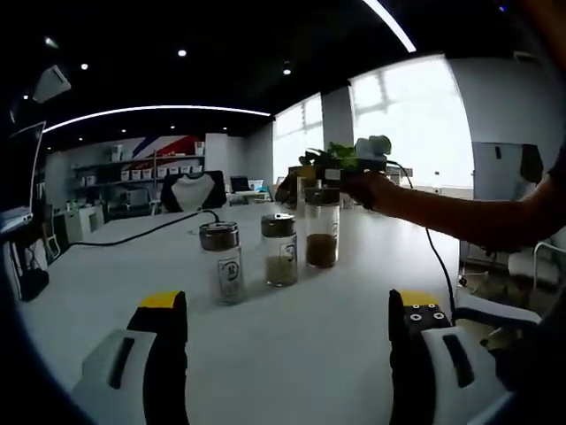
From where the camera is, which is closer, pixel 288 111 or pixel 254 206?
pixel 254 206

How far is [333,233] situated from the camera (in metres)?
0.270

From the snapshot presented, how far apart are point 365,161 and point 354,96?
111.62 inches

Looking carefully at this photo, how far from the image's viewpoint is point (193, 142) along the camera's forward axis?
14.641ft

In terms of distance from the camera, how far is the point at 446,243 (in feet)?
1.044

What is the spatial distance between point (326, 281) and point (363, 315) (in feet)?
0.273

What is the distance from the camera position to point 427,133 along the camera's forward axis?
1623mm

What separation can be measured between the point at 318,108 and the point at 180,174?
2.842 meters

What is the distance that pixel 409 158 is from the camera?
1890 millimetres

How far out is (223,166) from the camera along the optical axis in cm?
493.6

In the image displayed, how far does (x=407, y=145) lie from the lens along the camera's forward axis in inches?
74.38

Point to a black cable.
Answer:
[141,232]

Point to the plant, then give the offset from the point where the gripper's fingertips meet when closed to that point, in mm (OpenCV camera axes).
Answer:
[340,156], offset (279, -348, 816)

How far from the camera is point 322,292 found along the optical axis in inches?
8.12

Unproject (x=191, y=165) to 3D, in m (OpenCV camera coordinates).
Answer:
(-2.616, -1.248, 4.383)

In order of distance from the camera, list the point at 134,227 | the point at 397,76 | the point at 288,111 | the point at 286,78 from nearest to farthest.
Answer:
the point at 134,227 → the point at 397,76 → the point at 286,78 → the point at 288,111

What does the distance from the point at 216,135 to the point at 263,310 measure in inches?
218.99

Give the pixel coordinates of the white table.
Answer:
(106, 283)

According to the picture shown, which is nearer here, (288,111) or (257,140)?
(288,111)

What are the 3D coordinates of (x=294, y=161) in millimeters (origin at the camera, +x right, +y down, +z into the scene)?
(99, -1039, 3761)
